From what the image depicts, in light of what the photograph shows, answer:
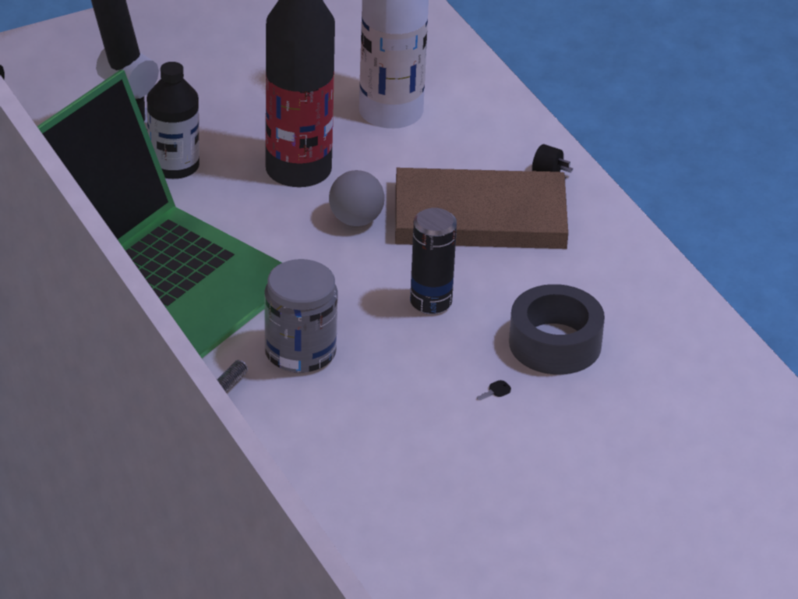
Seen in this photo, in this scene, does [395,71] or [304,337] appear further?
[395,71]

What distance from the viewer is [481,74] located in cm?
398.7

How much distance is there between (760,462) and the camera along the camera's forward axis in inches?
134.28

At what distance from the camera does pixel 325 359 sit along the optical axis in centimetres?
350.1

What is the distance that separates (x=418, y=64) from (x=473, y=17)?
1.529m

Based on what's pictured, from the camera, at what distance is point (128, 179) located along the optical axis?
366.3 cm

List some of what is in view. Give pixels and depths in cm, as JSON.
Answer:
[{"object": "jar", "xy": [301, 316], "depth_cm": 343.9}, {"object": "charger", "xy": [550, 160], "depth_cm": 378.1}]

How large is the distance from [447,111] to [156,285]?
1.777 feet

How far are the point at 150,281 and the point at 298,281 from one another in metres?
0.243

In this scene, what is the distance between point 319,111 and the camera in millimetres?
3712

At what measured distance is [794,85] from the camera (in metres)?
5.218

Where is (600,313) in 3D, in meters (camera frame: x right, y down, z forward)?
(0.247, 0.017, 3.535)

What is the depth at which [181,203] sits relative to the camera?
3.747 m

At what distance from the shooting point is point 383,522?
3315 millimetres

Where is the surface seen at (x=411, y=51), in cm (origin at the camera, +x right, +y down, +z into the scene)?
(1.7, -32.7, 381.3)

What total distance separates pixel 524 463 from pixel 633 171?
1.686 m

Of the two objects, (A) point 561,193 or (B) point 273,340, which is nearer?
(B) point 273,340

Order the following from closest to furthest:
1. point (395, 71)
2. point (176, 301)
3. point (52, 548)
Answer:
point (52, 548)
point (176, 301)
point (395, 71)
